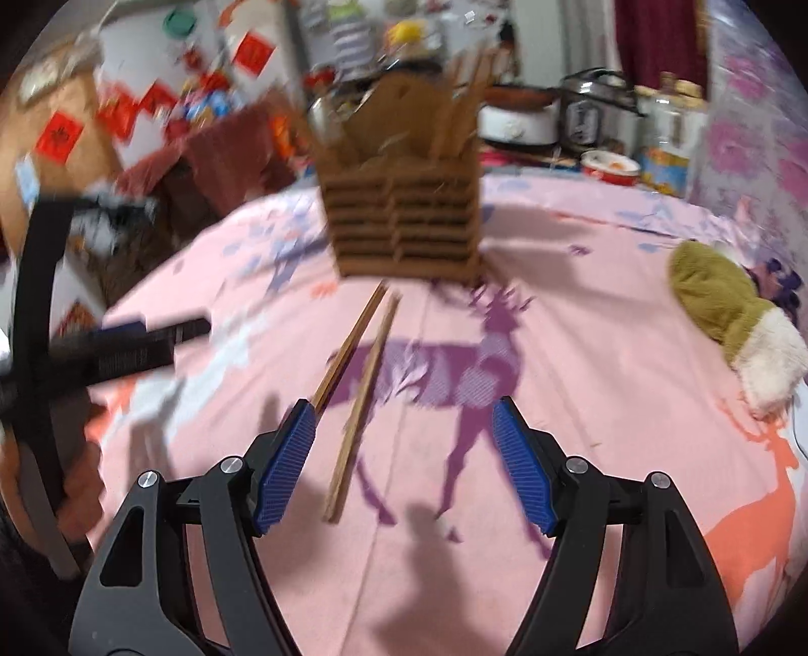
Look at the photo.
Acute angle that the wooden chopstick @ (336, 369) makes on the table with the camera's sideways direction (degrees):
74°
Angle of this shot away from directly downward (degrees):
48°
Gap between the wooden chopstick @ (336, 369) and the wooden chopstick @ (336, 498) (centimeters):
1.5 centimetres
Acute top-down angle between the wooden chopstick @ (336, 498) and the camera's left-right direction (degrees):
76°
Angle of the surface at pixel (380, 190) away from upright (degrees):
3°
